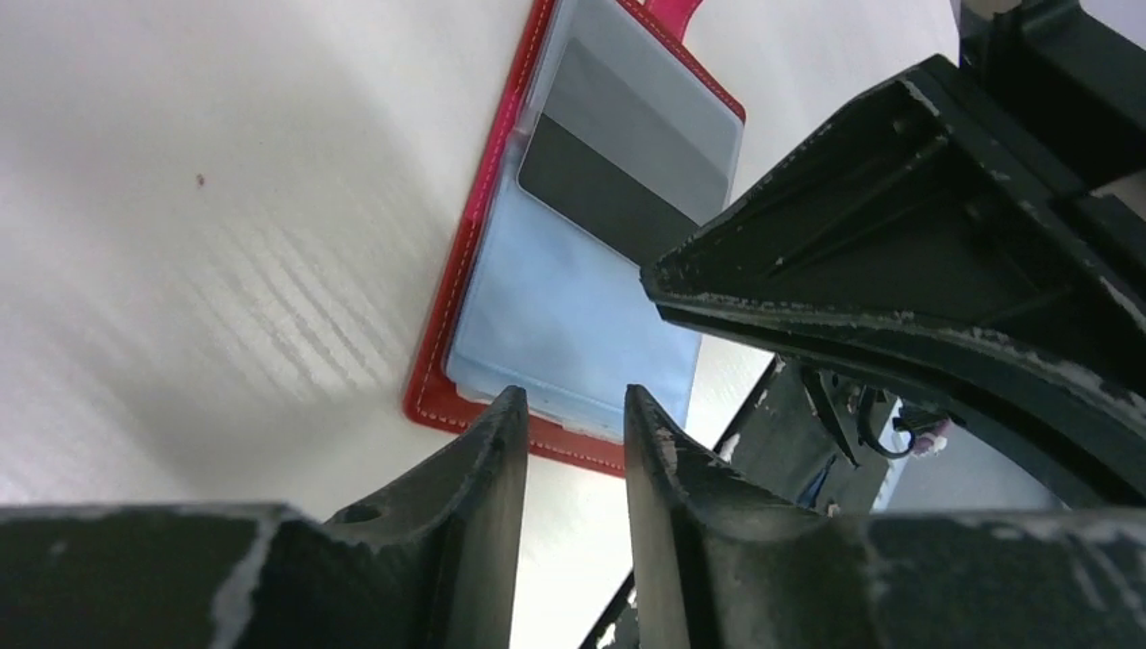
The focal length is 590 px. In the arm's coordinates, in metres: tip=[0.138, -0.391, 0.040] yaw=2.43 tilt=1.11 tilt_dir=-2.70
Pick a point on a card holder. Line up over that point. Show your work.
Card holder: pixel (439, 409)
Where the gripper would land: (507, 395)
Error right in the picture: about -0.023 m
Error up in the picture: about -0.003 m
Picture right, in the arm's axes = (cos(yaw), sin(yaw)) = (cos(2.43), sin(2.43)) = (-0.757, 0.653)
Picture up, in the arm's axes = (-sin(yaw), cos(yaw)) = (-0.653, -0.757)
Move = error right * picture right + error up * picture up = -0.023 * (-0.757, 0.653) + (-0.003) * (-0.653, -0.757) = (0.019, -0.013) m
New position = tip + move = (0.138, -0.391) + (0.019, -0.013) = (0.157, -0.404) m
Distance to move = sqrt(0.019^2 + (-0.013)^2) = 0.023 m
Lined up before moving (within 0.02 m)? 0.023 >= 0.02, so no
